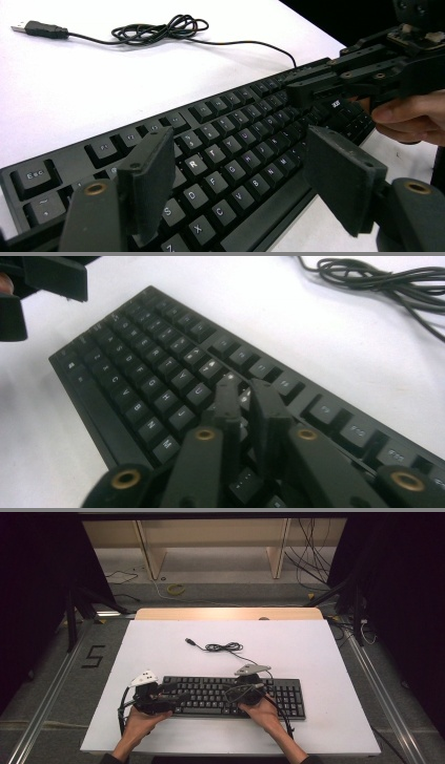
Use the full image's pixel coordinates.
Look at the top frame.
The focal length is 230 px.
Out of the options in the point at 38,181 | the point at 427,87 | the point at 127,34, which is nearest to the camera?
the point at 38,181

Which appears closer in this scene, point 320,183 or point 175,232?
point 320,183

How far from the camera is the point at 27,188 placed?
12.1 centimetres

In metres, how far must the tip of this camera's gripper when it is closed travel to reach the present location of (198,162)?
0.062

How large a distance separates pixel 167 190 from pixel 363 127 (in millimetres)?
270

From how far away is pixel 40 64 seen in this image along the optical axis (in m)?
0.205

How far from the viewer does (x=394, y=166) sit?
0.907 ft

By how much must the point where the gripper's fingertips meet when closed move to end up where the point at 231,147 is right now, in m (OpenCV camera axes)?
(-0.002, 0.010, 0.071)

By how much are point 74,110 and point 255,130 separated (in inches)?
6.04

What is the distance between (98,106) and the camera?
0.196 meters

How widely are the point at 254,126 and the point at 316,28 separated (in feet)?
1.414

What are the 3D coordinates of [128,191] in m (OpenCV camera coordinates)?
(-0.028, 0.020, 0.068)

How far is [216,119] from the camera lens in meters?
0.204

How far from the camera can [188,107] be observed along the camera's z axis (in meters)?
0.201

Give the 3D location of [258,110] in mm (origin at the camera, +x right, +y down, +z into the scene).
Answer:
(36, -15, 227)

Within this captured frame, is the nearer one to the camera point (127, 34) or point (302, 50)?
point (127, 34)

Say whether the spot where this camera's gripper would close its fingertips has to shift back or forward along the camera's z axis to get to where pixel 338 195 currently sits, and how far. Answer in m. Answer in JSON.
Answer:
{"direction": "back", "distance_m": 0.034}

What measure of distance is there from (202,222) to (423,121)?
8.01 inches

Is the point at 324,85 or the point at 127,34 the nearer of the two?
the point at 324,85

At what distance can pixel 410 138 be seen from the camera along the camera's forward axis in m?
0.212

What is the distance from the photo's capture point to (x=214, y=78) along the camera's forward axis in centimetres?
27.7

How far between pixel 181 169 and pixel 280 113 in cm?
12.4

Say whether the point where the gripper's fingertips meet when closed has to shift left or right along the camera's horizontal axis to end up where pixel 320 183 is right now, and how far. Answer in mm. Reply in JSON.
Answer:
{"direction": "right", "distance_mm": 30}

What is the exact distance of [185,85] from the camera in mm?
250

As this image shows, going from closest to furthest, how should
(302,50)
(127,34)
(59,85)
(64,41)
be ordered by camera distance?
(59,85) → (64,41) → (127,34) → (302,50)

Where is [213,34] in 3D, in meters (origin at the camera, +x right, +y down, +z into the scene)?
(-0.014, -0.141, 0.347)

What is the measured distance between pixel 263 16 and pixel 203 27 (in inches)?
6.92
